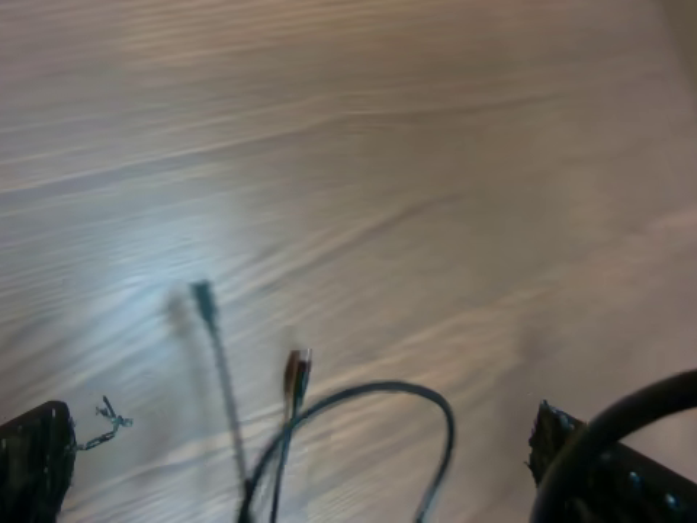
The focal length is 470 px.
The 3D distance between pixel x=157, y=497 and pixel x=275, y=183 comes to 260 mm.
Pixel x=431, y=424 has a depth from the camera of 439 mm.
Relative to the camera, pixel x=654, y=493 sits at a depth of 67 mm.
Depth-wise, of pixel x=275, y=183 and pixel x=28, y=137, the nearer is pixel x=28, y=137.
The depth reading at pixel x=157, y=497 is 319 mm.
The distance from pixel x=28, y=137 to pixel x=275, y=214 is 193 mm.
